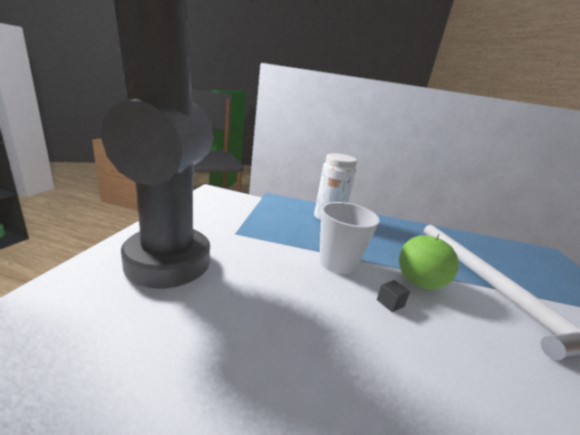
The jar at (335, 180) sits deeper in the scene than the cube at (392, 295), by 0.180 meters.
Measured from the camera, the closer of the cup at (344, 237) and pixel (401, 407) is pixel (401, 407).
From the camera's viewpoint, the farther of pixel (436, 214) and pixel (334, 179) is pixel (436, 214).
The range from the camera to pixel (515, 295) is 0.438 meters.
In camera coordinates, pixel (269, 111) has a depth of 0.959 meters.
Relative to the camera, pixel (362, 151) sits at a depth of 0.933 meters.
